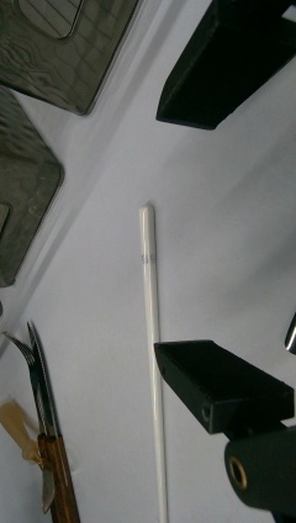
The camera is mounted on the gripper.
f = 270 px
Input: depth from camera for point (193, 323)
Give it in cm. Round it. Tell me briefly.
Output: 15 centimeters from the camera.
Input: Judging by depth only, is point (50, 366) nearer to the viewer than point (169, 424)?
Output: No
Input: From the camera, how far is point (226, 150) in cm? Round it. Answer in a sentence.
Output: The depth is 13 centimeters.
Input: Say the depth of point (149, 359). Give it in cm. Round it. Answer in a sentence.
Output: The camera is 17 centimeters from point (149, 359).
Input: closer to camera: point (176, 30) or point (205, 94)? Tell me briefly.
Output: Point (205, 94), I think.
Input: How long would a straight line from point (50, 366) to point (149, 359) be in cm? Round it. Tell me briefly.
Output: Close to 13 centimeters.
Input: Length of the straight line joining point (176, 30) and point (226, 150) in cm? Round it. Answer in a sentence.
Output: They're about 7 centimeters apart.
